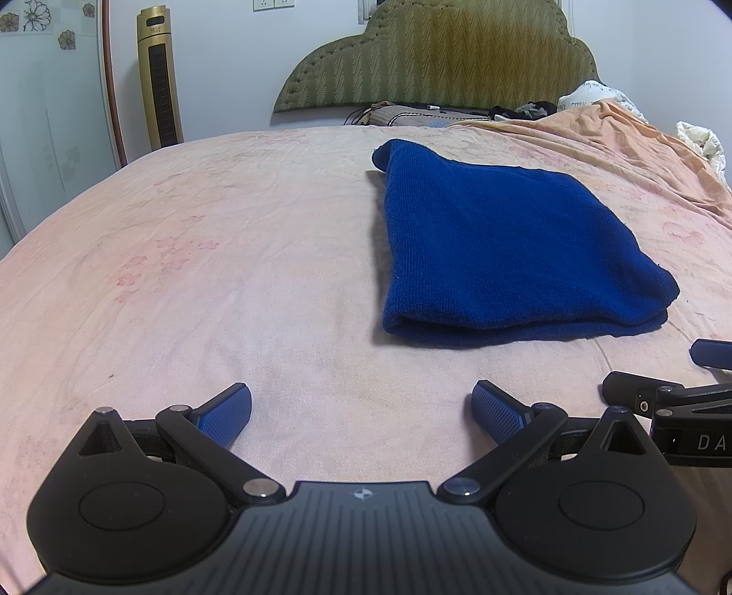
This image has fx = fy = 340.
distance camera to the point at [352, 233]:
0.26 meters
the point at [238, 380] z distance from camera:
0.15 meters
distance between the point at [238, 380] and the point at [170, 370]:
0.04 meters
farthest of the point at [562, 377] and the point at [94, 251]:
The point at [94, 251]
the point at [562, 377] → the point at [388, 353] length:
0.09 meters
